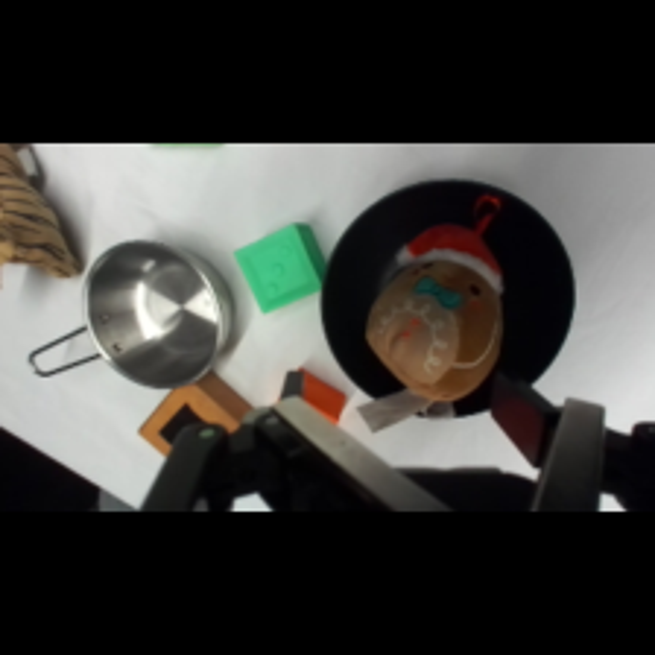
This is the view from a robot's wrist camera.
[request] Of the silver pan at (156, 314) and the black bowl at (548, 285), which sits deeper in the scene?
[reply] The silver pan.
[request] Depth to the spot at pixel (80, 214), please. Roughly is fine.
[reply] 35 centimeters.
[request] How far off is the spot at pixel (559, 293) from the green cube at (282, 267)? Roughly is fine.
[reply] 20 centimeters.
[request] How far back from the lens is the spot at pixel (361, 200)? Roughly is fine.
[reply] 30 centimeters.
[request] Camera distance of the green cube at (282, 267)? Roughly is fine.
[reply] 28 centimeters.
[request] What depth does the camera see the spot at pixel (21, 176) at? Roughly is fine.
[reply] 32 centimeters.
[request] Give me the difference in range between the spot at pixel (197, 200) and the spot at pixel (559, 293), the first being farther. Roughly is fine.
[reply] 8 centimeters.
[request] depth from camera for the spot at pixel (627, 176)
Roughly is fine.
[reply] 27 centimeters.
